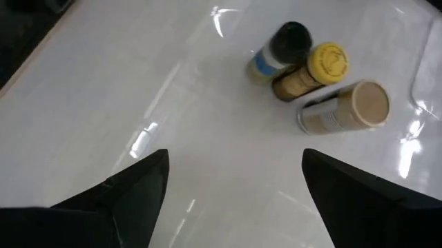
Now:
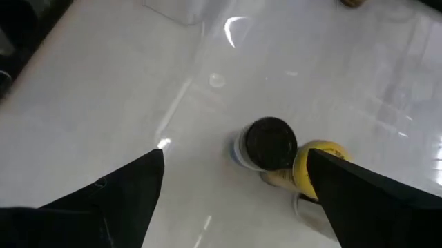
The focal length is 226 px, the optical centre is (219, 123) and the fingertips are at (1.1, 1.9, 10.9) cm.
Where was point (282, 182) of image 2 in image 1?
[296, 86]
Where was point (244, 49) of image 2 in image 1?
out of view
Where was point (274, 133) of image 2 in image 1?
[296, 33]
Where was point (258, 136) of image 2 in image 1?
[284, 34]
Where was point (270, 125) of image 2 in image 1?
[293, 25]
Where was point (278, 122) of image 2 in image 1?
[299, 26]
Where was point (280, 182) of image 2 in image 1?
[295, 88]
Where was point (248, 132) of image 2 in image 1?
[276, 34]
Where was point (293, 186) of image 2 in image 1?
[308, 81]
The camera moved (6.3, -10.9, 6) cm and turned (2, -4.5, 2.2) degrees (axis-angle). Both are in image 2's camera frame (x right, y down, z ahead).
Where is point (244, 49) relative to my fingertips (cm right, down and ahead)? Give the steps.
Same point in image 1: out of view, so can't triangulate
Estimated depth ≈ 31.5 cm
Right of the camera = (x − centre x) × depth ÷ focal length = (244 − 219) × 31.5 ÷ 226 = 3.5 cm
Down from the camera = (y − centre y) × depth ÷ focal length = (49 − 123) × 31.5 ÷ 226 = -10.3 cm
Offset = (right, down, depth) − fingertips = (3.5, -10.3, 31.5) − (1.1, 1.9, 10.9) = (2.4, -12.2, 20.6) cm
Is that point where the fingertips would close? no
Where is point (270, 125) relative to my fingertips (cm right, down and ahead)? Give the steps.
Same point in image 1: (293, 25)
Lens distortion: small
With the camera's turn undone = (293, 25) rotated by (-2, 4.5, -2.2) degrees = (308, 28)
Shift in y = 28 − 125 = -97 px
Pixels from centre = 28 − 123 = -95 px
Depth = (focal length × move down − pixels from centre × move ahead) ÷ shift = (226 × (-10.9) − (-95) × 6) ÷ (-97) = (-2463.4 − (-570)) ÷ (-97) = -1893.4 ÷ (-97) = 19.5 cm
Right of the camera = (x − centre x) × depth ÷ focal length = (270 − 219) × 19.5 ÷ 226 = 4.4 cm
Down from the camera = (y − centre y) × depth ÷ focal length = (125 − 123) × 19.5 ÷ 226 = 0.2 cm
Offset = (right, down, depth) − fingertips = (4.4, 0.2, 19.5) − (1.1, 1.9, 10.9) = (3.3, -1.7, 8.6) cm
Is that point where the fingertips would close? no
